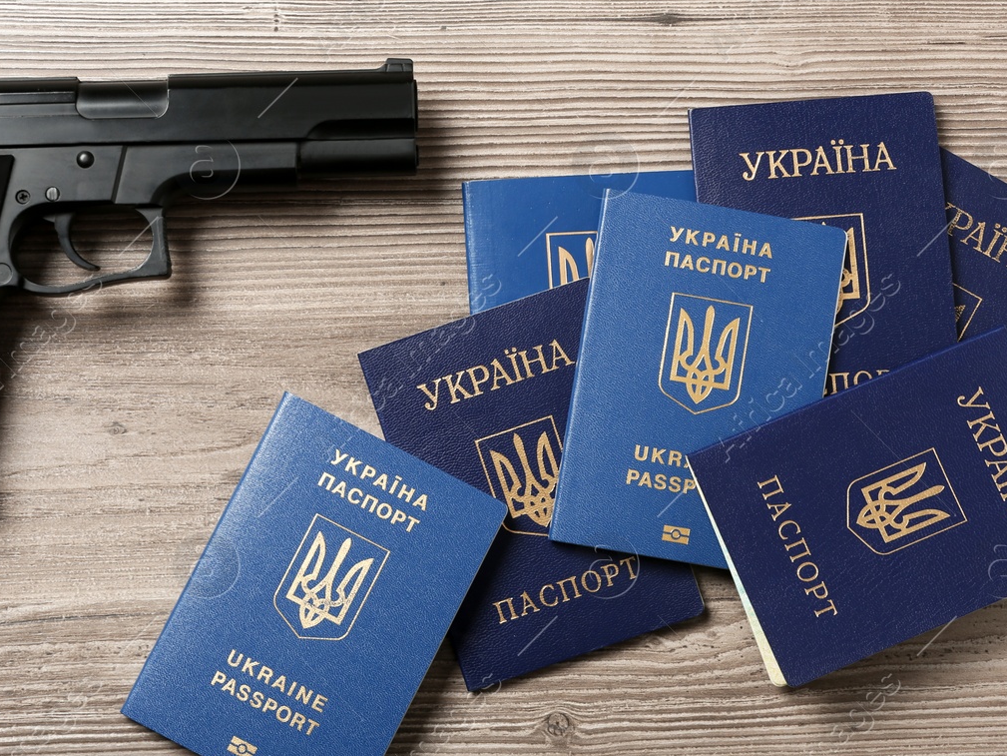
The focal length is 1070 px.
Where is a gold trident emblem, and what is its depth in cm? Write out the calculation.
Pixel: (898, 504)
Edges: (855, 519), (943, 490)
Size in the image = √((943 - 855)² + (519 - 490)²) = 93 px
Actual size ≈ 3.2 cm
Distance = focal length × actual size / size in the image = 1070 × 3.2 / 93 = 36.8 cm
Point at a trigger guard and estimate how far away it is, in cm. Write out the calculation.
Pixel: (137, 273)
Edges: (25, 291), (167, 243)
Size in the image = √((167 - 25)² + (291 - 243)²) = 150 px
Actual size ≈ 5.3 cm
Distance = focal length × actual size / size in the image = 1070 × 5.3 / 150 = 37.8 cm
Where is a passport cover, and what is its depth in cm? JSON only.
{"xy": [315, 611], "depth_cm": 36.6}
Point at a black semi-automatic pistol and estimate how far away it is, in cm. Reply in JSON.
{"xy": [20, 174], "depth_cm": 37.8}
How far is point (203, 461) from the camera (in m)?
0.38
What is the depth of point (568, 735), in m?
0.38
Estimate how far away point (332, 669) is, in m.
0.36
